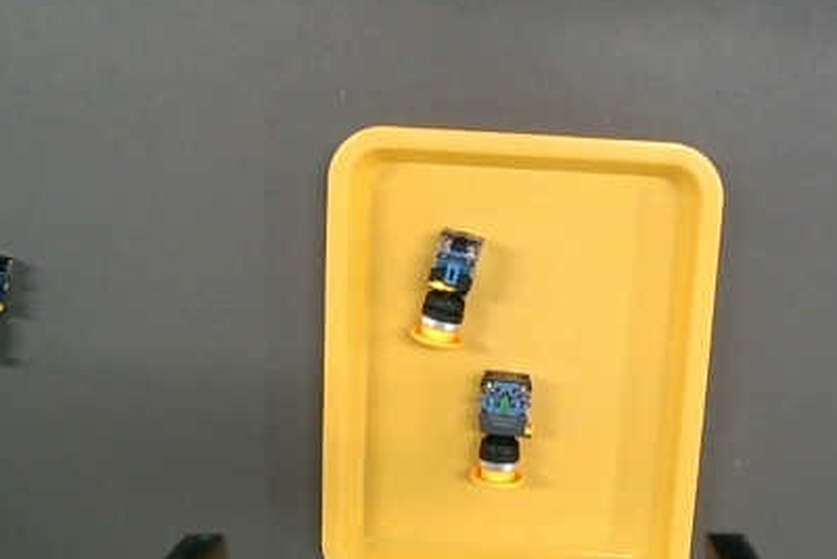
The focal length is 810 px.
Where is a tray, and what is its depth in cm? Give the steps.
Pixel: (589, 300)
Endpoints: (325, 356), (706, 377)
Span in pixels = √((706 − 325)² + (377 − 356)²) = 382 px
Physical span ≈ 26.5 cm
Depth = focal length × physical span / span in pixels = 810 × 26.5 / 382 = 56.2 cm
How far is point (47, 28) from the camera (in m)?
0.564
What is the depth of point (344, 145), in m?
0.543
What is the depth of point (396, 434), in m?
0.602
